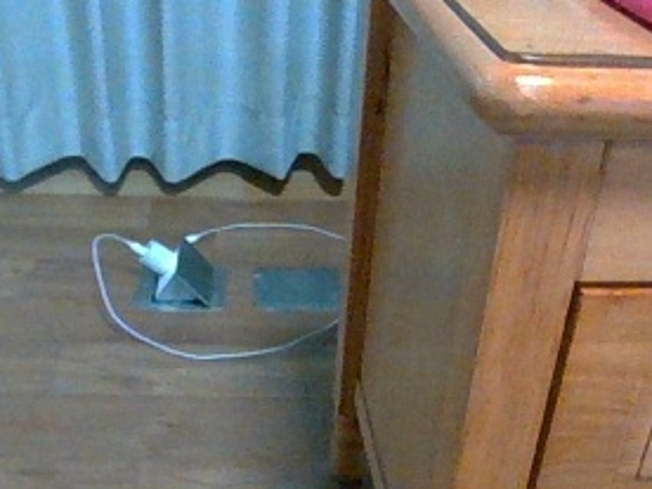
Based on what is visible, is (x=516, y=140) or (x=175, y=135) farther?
(x=175, y=135)

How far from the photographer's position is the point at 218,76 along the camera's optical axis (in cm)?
149.1

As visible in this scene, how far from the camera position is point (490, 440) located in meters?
0.439

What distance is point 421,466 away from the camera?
54.8 cm

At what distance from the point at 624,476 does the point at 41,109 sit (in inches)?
48.45

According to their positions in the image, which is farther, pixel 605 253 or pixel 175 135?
pixel 175 135

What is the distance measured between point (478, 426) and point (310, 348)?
728mm

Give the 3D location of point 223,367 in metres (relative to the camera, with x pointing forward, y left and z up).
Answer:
(1.104, 0.122, -0.146)

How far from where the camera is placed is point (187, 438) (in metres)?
0.979

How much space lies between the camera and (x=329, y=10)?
1.464 meters

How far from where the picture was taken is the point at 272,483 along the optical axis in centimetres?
92.2

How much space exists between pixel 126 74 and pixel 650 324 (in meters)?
1.185

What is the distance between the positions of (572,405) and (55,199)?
1201 mm

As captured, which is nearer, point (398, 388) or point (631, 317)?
point (631, 317)

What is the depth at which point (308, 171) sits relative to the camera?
1.619 meters

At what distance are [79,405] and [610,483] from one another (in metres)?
0.695

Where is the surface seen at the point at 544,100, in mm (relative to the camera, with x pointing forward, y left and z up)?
(352, -78, 50)

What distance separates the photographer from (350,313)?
0.836 meters

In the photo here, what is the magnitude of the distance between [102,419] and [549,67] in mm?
762

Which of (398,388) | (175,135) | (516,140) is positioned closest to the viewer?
(516,140)

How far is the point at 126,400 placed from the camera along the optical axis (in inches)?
40.62

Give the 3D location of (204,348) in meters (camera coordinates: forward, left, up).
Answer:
(1.140, 0.148, -0.127)

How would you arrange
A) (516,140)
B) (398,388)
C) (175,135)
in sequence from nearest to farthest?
(516,140) < (398,388) < (175,135)
